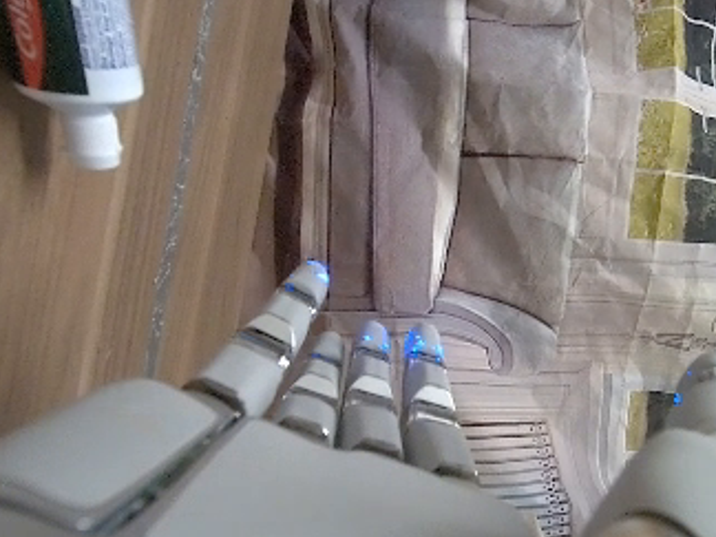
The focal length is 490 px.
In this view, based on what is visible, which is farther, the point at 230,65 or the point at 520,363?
the point at 520,363

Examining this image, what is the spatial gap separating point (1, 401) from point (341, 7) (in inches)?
22.18

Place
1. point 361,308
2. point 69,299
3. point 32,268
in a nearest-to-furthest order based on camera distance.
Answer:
point 32,268
point 69,299
point 361,308

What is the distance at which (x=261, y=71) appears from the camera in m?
0.535

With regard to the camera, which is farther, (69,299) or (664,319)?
(664,319)

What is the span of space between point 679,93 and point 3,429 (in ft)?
2.231

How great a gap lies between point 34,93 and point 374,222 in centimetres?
40.9

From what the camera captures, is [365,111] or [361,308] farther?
[365,111]

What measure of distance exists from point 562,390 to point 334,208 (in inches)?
14.01

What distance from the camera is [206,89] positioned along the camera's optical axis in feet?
1.244

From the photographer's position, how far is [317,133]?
59.8cm

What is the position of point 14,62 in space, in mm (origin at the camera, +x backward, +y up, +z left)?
(-181, 57, 105)

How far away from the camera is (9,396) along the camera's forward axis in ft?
0.681

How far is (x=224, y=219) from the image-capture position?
18.71 inches

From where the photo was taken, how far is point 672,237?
21.94 inches

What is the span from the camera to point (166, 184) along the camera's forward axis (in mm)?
331

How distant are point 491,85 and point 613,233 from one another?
217 millimetres

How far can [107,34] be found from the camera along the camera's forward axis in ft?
0.590

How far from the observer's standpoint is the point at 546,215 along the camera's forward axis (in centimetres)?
58.5

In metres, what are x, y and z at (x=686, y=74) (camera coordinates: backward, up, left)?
(-0.580, 0.217, -0.399)

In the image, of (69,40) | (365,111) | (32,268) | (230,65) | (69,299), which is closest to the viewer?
(69,40)

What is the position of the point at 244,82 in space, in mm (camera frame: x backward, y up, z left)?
(-472, 146, 93)

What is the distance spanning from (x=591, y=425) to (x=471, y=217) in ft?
0.975
